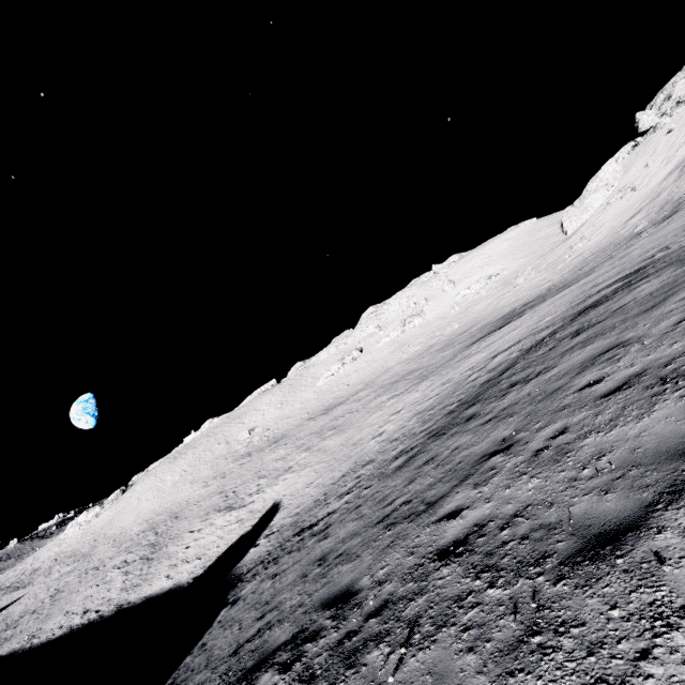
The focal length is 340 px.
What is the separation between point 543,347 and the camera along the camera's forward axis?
47.3 ft

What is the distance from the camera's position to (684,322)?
7.07 metres

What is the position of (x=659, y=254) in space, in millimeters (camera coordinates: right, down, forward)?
(16070, -4471, 17344)

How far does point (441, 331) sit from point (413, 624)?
5938 cm

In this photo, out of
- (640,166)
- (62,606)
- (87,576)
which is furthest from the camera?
(640,166)

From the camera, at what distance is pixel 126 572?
34125 mm

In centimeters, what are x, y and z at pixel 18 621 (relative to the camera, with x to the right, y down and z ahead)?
(-3512, 3025, 3716)

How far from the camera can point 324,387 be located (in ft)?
235

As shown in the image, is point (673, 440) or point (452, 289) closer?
point (673, 440)

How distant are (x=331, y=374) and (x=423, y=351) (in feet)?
81.0

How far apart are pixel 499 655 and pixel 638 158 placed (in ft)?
236

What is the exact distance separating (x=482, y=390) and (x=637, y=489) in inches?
466

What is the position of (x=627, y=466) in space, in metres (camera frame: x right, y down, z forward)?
(3.37, 1.46, 4.05)

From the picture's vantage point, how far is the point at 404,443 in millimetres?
17516

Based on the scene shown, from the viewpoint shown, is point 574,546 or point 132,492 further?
point 132,492

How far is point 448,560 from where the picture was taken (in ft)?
15.6

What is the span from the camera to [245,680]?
5.57m

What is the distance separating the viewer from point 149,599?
2589 cm

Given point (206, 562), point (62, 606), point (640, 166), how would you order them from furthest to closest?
point (640, 166)
point (62, 606)
point (206, 562)

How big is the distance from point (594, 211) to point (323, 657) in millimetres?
68441

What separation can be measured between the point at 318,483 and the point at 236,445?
4204 cm

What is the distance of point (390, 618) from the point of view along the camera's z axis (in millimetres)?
4391

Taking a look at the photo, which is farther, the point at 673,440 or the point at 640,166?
the point at 640,166
